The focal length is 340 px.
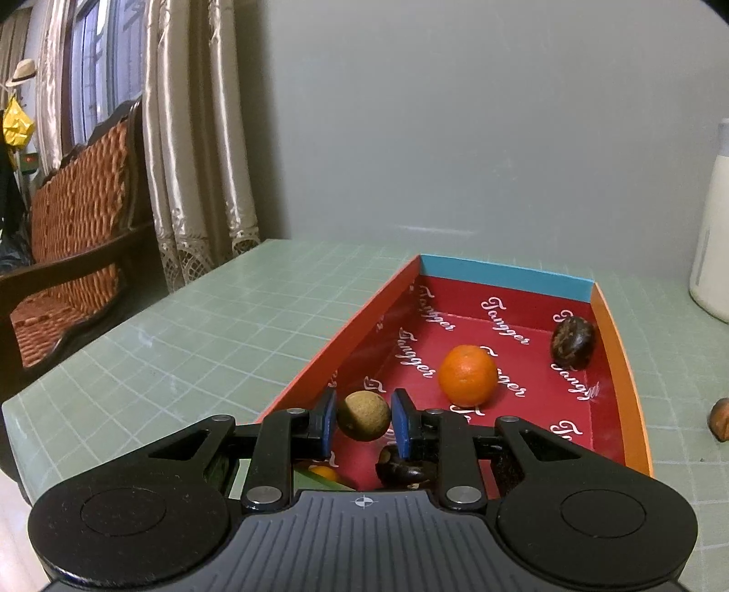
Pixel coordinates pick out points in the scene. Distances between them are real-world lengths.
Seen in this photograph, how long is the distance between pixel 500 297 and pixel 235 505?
279mm

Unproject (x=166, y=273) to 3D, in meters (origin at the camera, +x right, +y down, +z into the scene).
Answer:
(-0.397, -0.082, 0.600)

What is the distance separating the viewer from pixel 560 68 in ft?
1.07

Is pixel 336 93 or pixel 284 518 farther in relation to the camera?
pixel 336 93

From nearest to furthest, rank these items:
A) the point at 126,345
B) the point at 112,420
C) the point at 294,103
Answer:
the point at 112,420 < the point at 126,345 < the point at 294,103

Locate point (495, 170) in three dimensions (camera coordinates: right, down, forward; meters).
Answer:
(0.194, -0.213, 0.445)

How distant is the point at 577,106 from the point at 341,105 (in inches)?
14.88

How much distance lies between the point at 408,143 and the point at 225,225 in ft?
1.26

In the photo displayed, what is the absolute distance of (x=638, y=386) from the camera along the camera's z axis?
0.20 metres

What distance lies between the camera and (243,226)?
60.6 centimetres

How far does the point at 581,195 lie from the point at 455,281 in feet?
0.95

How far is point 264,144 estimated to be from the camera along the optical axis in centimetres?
59.0

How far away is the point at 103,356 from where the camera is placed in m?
0.28

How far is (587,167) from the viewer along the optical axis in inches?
14.86

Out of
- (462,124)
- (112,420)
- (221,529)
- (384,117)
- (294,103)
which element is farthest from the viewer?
(294,103)

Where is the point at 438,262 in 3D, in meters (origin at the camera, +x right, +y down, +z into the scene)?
(0.067, -0.047, 0.302)

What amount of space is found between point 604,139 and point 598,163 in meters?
0.04

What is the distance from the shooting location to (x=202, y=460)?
69 mm

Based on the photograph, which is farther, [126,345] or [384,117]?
[384,117]

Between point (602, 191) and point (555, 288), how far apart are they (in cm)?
26.7

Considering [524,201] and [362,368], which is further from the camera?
[524,201]

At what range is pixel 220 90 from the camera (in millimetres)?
481

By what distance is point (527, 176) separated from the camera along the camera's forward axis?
427 mm
